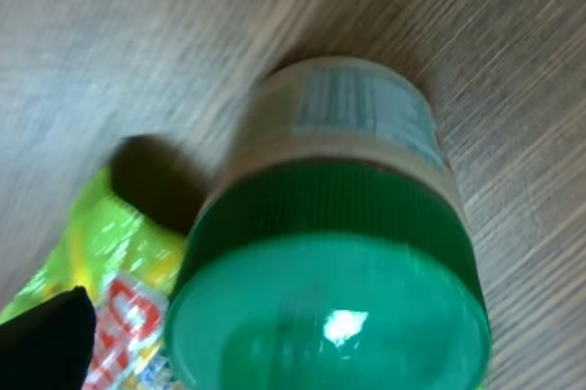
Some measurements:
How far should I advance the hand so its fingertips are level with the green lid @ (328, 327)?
The green lid @ (328, 327): 5 millimeters.
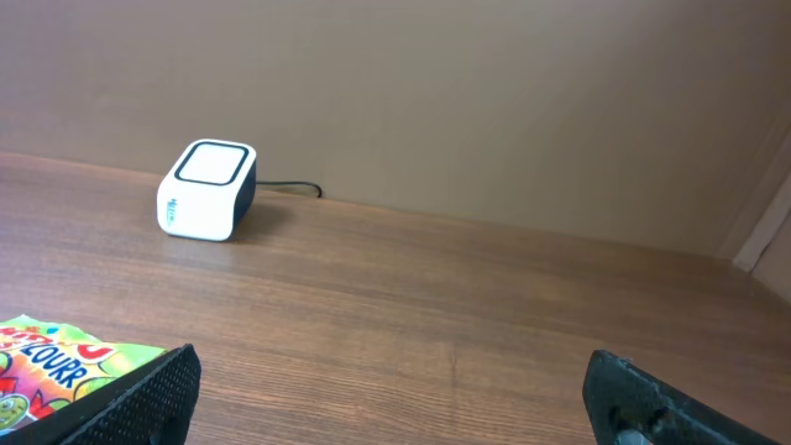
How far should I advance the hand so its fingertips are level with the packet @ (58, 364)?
The packet @ (58, 364): 117 millimeters.
